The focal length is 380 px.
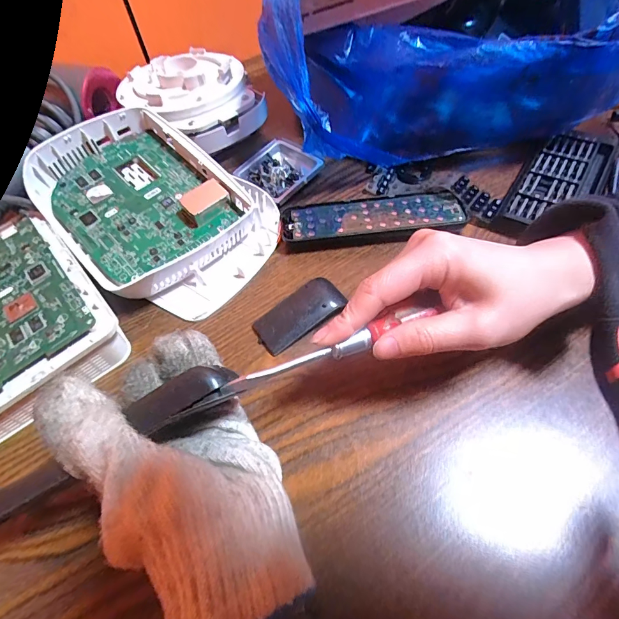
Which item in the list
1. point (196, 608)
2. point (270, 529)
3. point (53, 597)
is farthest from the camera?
point (53, 597)

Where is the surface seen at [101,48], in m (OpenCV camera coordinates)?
(-0.269, -0.337, 0.489)

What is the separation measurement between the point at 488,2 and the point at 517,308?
0.395 metres

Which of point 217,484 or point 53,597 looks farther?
point 53,597

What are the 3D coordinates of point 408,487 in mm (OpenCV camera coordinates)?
(56, 101, 214)

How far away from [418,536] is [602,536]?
94mm

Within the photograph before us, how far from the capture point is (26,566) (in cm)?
20.4

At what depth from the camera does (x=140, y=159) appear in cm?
35.8

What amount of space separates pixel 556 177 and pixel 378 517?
324 millimetres

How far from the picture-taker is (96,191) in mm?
333

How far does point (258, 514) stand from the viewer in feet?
0.537

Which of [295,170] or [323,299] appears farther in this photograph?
[295,170]

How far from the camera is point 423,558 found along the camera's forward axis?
0.635 feet

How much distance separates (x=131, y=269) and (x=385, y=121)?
27.1 centimetres

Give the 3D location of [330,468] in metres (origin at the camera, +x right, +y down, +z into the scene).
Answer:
(0.012, 0.094, 0.224)

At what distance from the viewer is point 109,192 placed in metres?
0.334

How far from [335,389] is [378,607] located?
0.115 m

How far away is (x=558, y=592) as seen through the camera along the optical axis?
0.597ft

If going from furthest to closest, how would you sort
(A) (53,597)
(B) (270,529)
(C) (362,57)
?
1. (C) (362,57)
2. (A) (53,597)
3. (B) (270,529)

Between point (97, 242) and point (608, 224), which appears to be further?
point (97, 242)

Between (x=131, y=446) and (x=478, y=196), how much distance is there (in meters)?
0.327

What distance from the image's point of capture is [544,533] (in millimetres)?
199

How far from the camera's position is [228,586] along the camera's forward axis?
0.473ft
